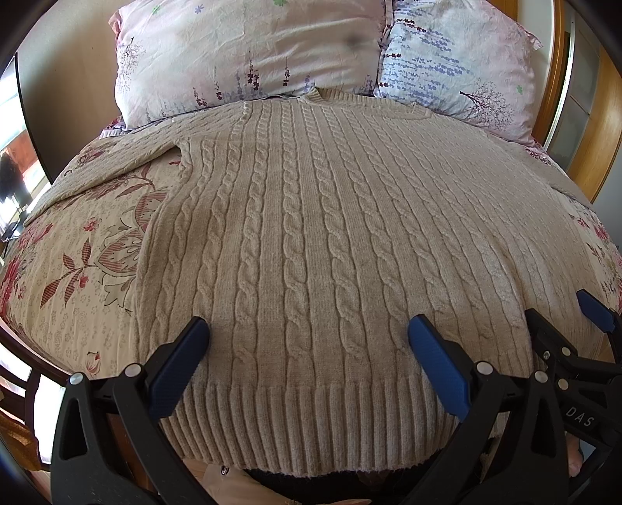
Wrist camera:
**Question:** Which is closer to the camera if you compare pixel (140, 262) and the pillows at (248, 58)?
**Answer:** pixel (140, 262)

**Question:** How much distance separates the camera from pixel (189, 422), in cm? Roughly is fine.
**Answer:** 8

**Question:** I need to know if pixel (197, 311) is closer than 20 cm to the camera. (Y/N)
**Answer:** Y.

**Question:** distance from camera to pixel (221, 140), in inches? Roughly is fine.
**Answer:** 9

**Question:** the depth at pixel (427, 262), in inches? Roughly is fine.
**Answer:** 5

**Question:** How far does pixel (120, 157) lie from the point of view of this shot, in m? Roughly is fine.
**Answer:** 0.26

